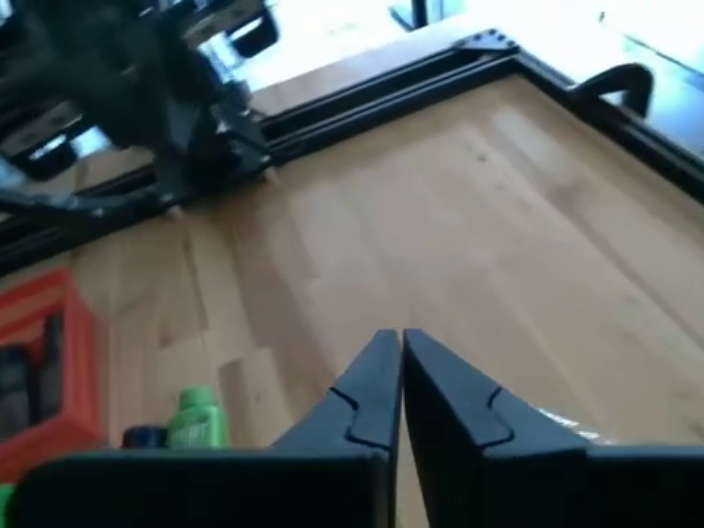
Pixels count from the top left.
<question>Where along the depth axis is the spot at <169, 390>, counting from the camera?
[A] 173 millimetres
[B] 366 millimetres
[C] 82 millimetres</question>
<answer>[B]</answer>
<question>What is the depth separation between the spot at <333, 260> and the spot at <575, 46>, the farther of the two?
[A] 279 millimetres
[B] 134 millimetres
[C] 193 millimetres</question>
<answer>[B]</answer>
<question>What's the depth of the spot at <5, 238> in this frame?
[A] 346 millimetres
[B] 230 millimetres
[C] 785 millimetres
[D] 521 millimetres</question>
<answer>[D]</answer>
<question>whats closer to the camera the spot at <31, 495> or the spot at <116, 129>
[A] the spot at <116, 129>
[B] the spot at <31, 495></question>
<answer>[B]</answer>
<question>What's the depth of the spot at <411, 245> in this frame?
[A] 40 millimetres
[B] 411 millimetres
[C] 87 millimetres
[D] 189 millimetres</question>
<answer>[B]</answer>
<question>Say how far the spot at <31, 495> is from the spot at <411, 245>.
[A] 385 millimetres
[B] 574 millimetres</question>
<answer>[A]</answer>
